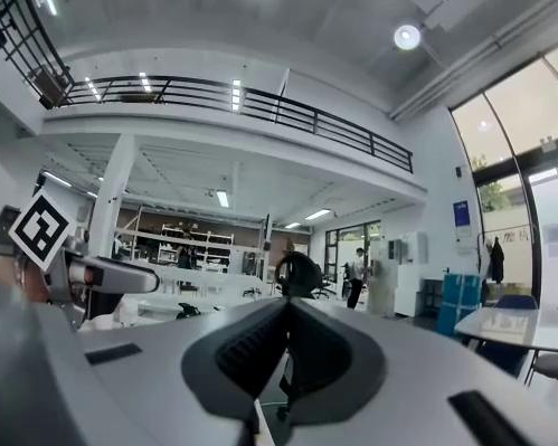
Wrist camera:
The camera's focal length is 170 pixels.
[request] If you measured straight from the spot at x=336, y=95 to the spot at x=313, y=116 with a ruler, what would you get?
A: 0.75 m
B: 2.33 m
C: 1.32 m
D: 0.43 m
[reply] C
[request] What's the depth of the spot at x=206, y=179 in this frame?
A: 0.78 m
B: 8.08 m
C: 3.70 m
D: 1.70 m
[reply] C
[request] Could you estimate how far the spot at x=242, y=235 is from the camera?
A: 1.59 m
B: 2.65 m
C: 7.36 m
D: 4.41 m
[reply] C
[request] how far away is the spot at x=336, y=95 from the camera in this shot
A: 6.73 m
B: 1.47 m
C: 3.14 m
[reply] C
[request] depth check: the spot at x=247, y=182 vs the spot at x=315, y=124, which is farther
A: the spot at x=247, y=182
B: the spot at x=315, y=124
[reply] A
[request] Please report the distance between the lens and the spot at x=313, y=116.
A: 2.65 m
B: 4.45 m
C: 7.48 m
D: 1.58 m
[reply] A
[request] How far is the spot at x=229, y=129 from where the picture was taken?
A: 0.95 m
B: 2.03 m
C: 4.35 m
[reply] B
